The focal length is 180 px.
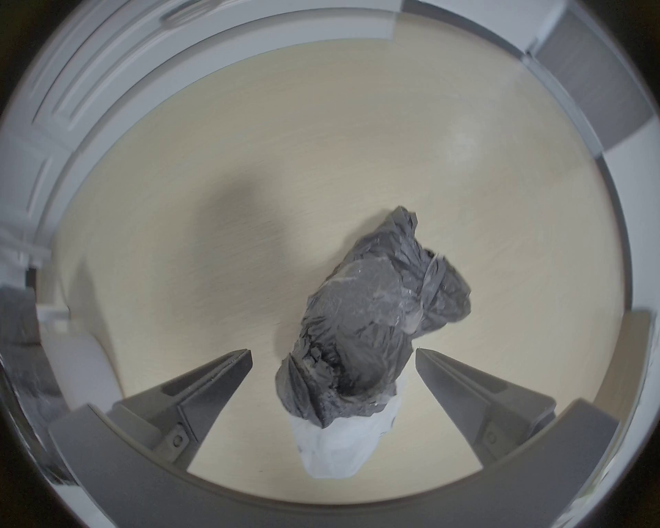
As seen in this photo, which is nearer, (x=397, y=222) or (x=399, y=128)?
(x=397, y=222)

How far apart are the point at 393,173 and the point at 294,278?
0.151 meters

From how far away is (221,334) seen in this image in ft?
0.494

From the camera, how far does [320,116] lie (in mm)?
185

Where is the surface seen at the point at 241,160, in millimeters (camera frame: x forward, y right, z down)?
(175, -102, -120)

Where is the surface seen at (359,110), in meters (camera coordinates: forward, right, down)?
(0.188, 0.038, -0.201)

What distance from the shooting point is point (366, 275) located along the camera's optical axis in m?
0.110

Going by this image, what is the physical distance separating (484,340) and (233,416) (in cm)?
29.1

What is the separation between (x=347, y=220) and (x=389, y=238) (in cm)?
5.3

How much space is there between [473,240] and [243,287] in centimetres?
25.1

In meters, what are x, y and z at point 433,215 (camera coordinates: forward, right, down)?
(0.171, 0.110, -0.052)

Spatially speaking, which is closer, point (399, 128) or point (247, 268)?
point (247, 268)

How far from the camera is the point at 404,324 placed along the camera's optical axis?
3.53 inches

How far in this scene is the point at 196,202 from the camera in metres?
0.168

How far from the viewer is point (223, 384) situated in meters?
0.062

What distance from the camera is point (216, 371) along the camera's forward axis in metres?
0.061

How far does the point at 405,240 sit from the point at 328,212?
3.07 inches

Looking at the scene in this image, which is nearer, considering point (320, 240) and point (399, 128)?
point (320, 240)

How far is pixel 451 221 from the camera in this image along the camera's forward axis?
0.171 meters

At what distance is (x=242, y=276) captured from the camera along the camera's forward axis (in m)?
0.158

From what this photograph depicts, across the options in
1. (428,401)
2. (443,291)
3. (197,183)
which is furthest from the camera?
(197,183)

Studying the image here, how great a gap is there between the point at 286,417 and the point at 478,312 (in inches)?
9.10

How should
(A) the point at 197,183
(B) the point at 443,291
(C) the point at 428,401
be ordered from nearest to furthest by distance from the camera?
(B) the point at 443,291, (C) the point at 428,401, (A) the point at 197,183
